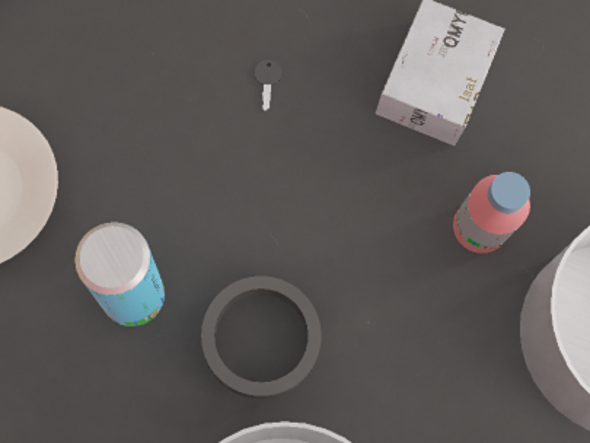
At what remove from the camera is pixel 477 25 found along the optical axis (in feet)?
2.732

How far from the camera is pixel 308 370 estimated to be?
2.499 ft

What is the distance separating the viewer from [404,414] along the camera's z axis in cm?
78.0

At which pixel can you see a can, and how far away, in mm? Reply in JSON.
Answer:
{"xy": [120, 273], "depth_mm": 665}

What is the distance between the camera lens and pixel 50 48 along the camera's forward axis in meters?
0.857

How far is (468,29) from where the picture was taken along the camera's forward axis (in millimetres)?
831

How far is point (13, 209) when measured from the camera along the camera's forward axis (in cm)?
80.8

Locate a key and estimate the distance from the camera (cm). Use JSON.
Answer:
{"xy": [267, 79], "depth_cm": 85.5}

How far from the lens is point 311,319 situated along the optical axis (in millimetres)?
774

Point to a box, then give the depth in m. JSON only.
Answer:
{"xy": [439, 72], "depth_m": 0.818}
